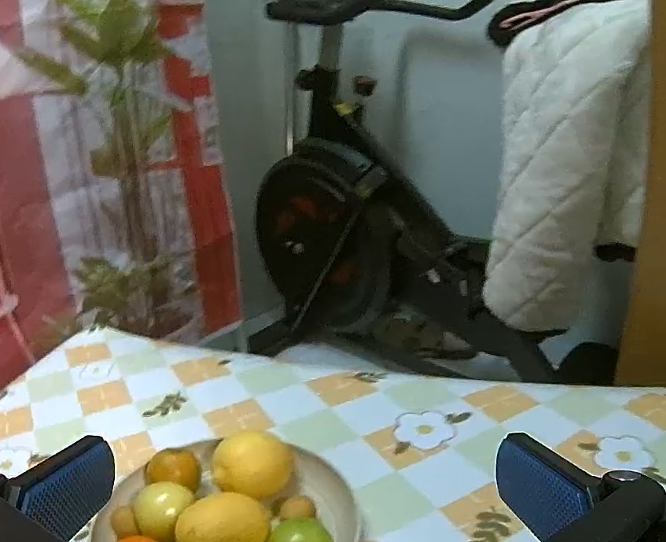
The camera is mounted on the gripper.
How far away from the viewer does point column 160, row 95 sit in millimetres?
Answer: 1091
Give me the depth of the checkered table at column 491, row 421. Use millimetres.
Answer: 510
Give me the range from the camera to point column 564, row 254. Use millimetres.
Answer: 818
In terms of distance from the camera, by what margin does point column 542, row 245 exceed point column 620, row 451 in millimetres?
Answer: 377
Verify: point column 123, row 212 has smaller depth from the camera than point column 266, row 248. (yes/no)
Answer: Yes
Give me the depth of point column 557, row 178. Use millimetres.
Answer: 785
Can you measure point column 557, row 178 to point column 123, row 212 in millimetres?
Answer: 787
